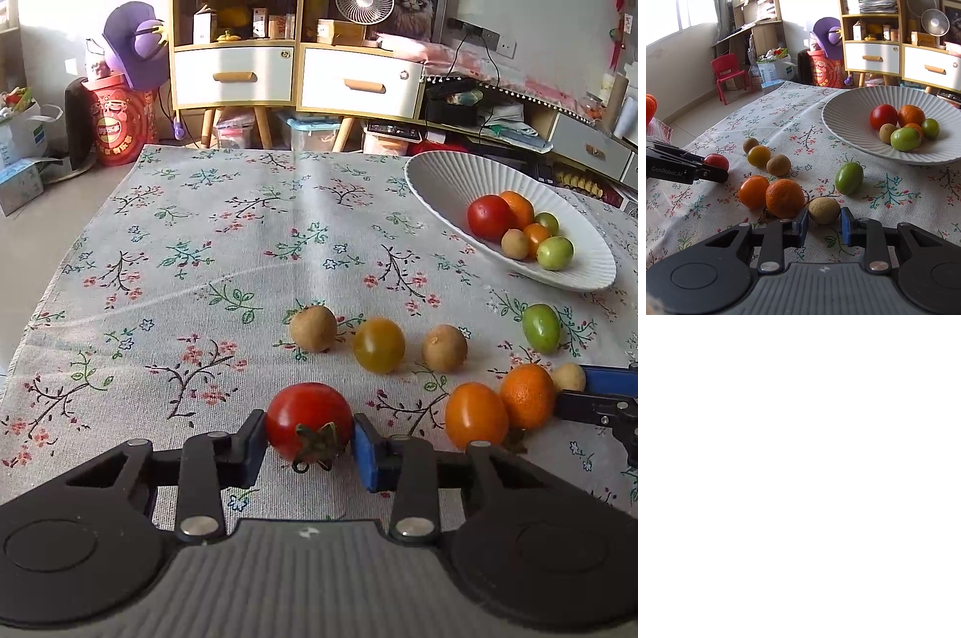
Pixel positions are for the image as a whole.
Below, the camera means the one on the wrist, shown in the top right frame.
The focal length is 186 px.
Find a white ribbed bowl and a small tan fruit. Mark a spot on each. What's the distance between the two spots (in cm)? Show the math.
White ribbed bowl: pixel (850, 119), depth ~ 24.5 cm
Small tan fruit: pixel (824, 210), depth ~ 13.7 cm
Offset in the image plane ~ 10.5 cm
Depth offset = 24.5 - 13.7 = 10.8 cm
Distance = sqrt(offset in the image plane**2 + depth offset**2) = sqrt(10.5**2 + 10.8**2) = 15.1 cm
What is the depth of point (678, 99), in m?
1.601
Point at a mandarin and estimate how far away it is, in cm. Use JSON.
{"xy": [784, 198], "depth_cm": 15.5}
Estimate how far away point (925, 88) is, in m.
0.917
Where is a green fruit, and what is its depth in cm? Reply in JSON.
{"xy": [848, 178], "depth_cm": 17.2}
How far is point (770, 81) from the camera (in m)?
1.434
